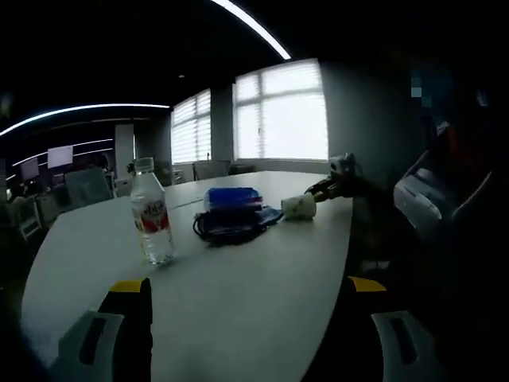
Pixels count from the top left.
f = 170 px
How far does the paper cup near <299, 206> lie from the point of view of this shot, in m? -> Roughly 0.431 m.
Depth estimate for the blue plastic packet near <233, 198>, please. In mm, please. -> Roughly 418 mm.
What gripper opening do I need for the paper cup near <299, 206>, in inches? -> Roughly 2.3 in.
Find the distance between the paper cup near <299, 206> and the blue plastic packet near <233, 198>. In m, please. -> Roughly 0.172 m.
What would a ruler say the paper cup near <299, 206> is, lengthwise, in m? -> Roughly 0.095 m.
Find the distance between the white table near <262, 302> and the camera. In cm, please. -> Roughly 17.9 cm.
